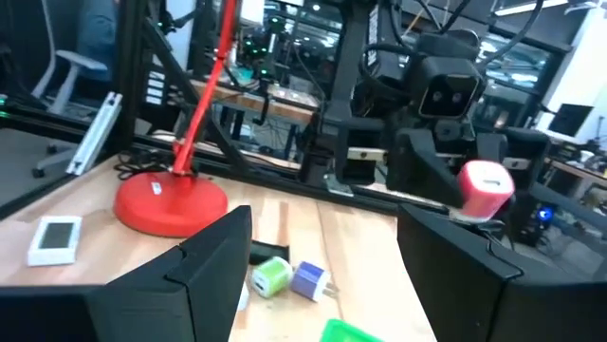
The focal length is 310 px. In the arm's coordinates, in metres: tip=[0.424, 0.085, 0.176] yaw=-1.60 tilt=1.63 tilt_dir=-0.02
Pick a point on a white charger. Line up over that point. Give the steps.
White charger: pixel (53, 246)
Spot straight below the gripper: below the picture
Offset right in the picture ≈ -0.219 m
Offset up in the picture ≈ 0.161 m
Picture right, in the arm's axes = (cos(yaw), sin(yaw)) = (cos(-1.60), sin(-1.60)) = (-0.029, -1.000)
Picture up, in the arm's axes = (-sin(yaw), cos(yaw)) = (1.000, -0.029)
Move = offset right · picture right + offset up · picture up = -0.219 · (-0.029, -1.000) + 0.161 · (1.000, -0.029) = (0.167, 0.214) m
New position = tip + move = (0.424, 0.085) + (0.167, 0.214) = (0.591, 0.299) m
Length of the move = √(0.167² + 0.214²) = 0.271 m
Lined up already (within 0.02 m)? 0.271 ≥ 0.02, so no
